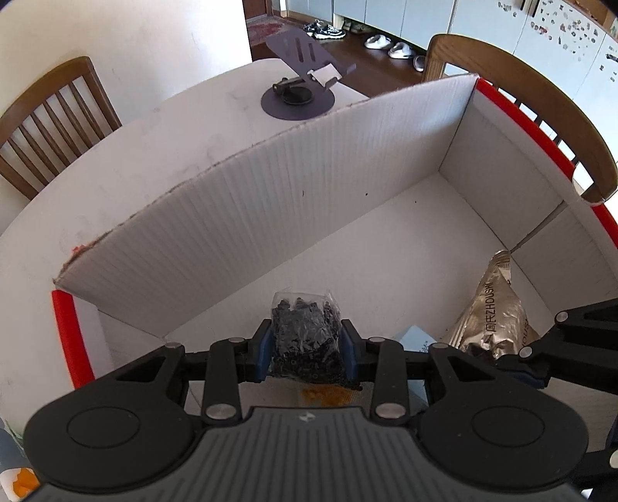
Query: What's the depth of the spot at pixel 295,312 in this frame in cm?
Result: 14.3
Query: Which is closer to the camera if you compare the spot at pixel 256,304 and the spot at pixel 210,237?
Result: spot at pixel 210,237
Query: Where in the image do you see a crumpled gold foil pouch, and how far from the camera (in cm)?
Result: 493,313, 14.2 cm
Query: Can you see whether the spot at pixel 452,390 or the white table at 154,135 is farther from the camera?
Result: white table at 154,135
